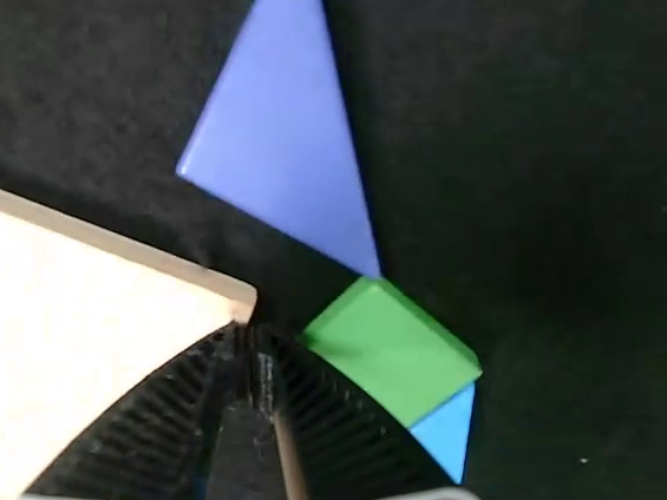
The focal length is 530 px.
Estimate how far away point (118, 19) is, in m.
0.10
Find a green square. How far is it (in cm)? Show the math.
Location: (391, 348)
Opposite edges: (333, 302), (450, 397)
Size in the image = √((450 − 333)² + (397 − 302)²) = 151 px
True size ≈ 3.8 cm
Depth = focal length × true size / size in the image = 530 × 3.8 / 151 = 13.3 cm
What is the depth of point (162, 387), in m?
0.10
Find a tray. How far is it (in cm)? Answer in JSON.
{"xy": [89, 301], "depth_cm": 13.6}
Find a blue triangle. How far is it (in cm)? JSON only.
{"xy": [283, 149], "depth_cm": 11.0}
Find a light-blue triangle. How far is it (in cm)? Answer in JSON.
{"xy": [450, 433], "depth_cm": 14.1}
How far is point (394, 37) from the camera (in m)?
0.10
